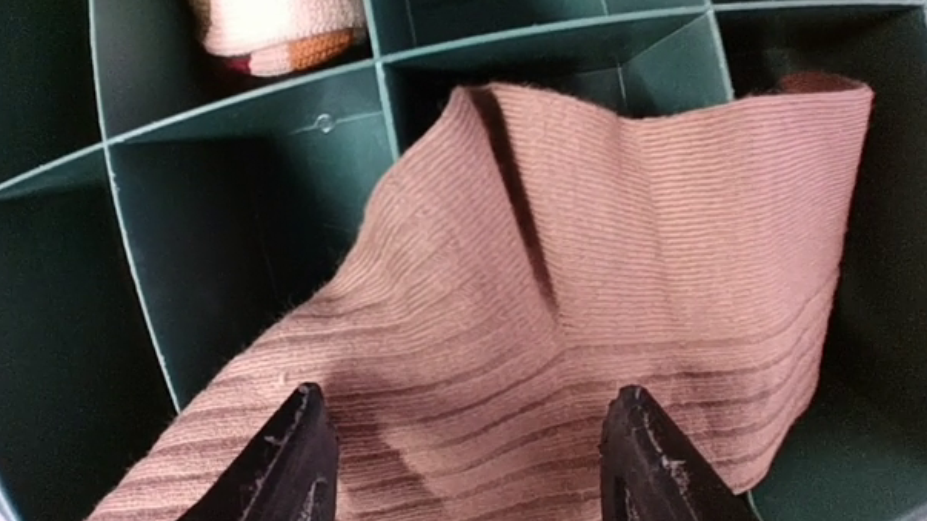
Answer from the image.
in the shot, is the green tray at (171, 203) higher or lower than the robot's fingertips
higher
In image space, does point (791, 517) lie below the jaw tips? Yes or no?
yes
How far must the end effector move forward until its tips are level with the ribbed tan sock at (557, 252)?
3 centimetres
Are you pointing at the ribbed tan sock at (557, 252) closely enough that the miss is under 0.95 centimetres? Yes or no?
no
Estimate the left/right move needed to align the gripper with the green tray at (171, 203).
left by 7 centimetres
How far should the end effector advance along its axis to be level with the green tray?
4 centimetres
